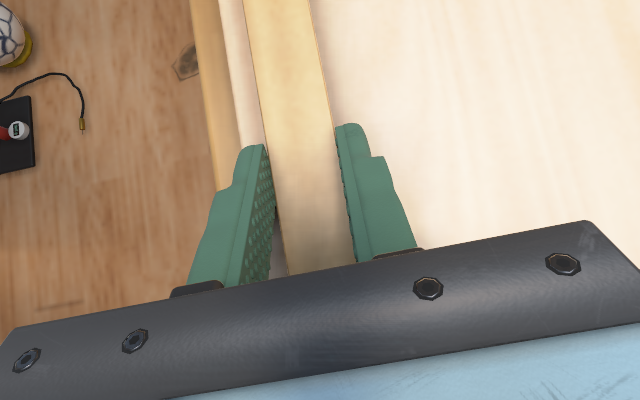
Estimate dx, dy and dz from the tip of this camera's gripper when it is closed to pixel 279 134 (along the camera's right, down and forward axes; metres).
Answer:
(-0.010, -0.008, -0.003)

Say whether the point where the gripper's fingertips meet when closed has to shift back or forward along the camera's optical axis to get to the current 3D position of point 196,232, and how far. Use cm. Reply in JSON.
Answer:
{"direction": "forward", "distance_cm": 91.9}

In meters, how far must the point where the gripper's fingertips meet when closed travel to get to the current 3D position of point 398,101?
0.050

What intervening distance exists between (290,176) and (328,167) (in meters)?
0.015

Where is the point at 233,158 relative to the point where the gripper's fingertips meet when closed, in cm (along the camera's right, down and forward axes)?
(-3.6, -0.2, 3.1)

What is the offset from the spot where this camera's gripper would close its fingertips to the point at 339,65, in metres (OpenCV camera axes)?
(0.015, -0.043, 0.018)

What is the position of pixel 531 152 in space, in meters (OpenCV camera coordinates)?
(0.088, -0.020, 0.154)

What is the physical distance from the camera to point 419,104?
0.163 meters

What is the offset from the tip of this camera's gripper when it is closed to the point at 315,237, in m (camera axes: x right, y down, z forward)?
(0.005, 0.032, -0.011)

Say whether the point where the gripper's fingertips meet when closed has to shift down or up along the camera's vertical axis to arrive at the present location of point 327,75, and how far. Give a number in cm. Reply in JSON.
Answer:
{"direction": "up", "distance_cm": 3.9}

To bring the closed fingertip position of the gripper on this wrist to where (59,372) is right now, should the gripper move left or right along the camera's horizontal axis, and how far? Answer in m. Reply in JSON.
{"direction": "left", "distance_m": 0.037}

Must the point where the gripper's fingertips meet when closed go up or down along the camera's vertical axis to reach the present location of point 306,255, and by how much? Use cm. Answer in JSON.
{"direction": "down", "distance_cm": 3.9}

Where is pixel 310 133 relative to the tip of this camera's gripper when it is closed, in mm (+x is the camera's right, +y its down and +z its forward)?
(3, -8, -5)

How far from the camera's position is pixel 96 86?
1.176m

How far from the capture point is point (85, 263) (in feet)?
3.612

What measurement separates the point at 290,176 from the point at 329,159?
17mm

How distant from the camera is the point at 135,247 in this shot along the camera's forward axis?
3.570 ft

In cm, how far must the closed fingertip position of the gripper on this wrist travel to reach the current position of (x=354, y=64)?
5.2

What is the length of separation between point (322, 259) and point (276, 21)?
0.100m

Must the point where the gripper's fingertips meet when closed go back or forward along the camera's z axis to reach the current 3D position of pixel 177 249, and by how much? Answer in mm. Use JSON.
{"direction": "forward", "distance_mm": 920}
